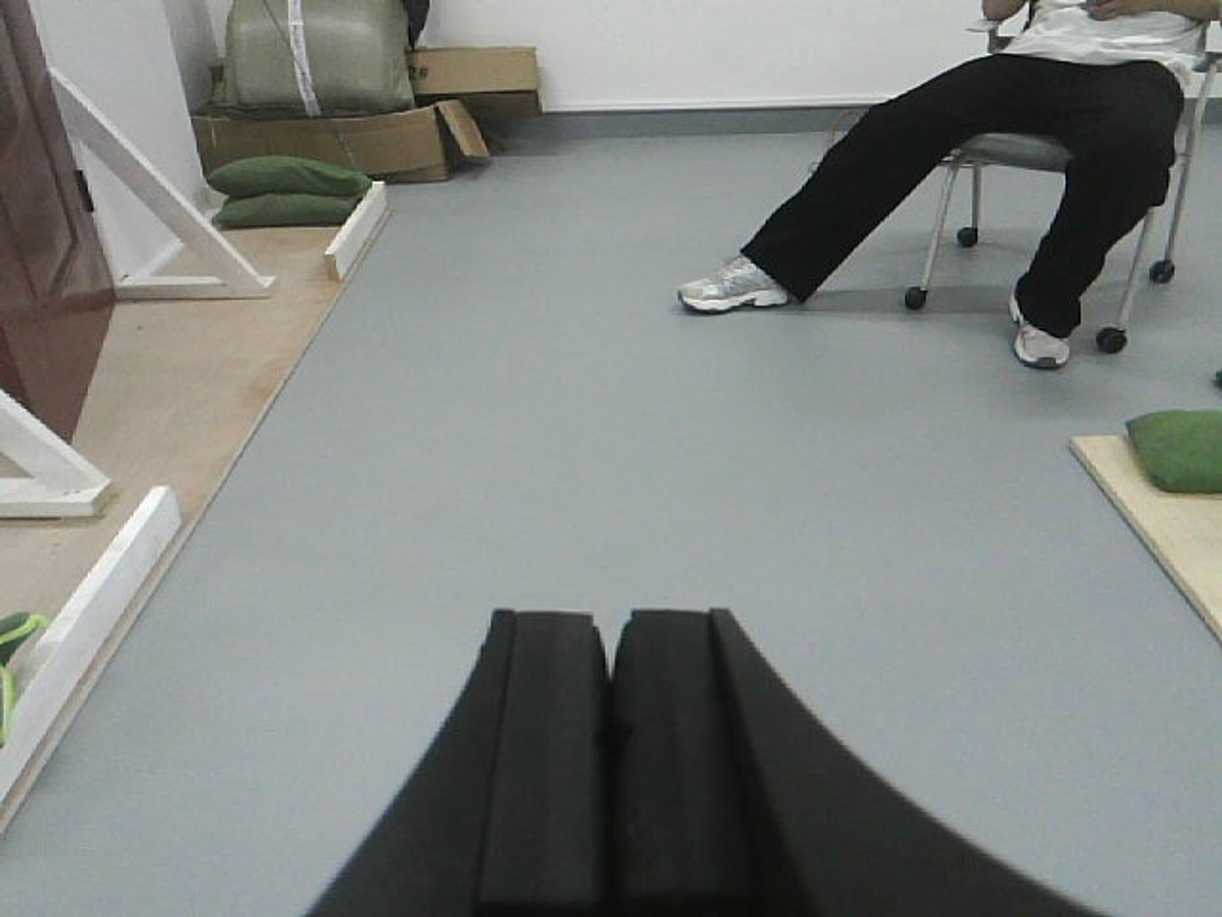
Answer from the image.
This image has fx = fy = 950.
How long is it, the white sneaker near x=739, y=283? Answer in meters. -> In the real world, the longest dimension of the white sneaker near x=739, y=283 is about 0.238 meters.
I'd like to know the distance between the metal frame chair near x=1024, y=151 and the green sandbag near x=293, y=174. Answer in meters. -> A string stretched from the metal frame chair near x=1024, y=151 to the green sandbag near x=293, y=174 would measure 2.033 meters.
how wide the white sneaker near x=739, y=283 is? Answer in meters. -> The width of the white sneaker near x=739, y=283 is 0.119 meters.
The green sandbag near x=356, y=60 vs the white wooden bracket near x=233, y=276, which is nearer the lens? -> Comparing the green sandbag near x=356, y=60 with the white wooden bracket near x=233, y=276, the nearer to the camera is the white wooden bracket.
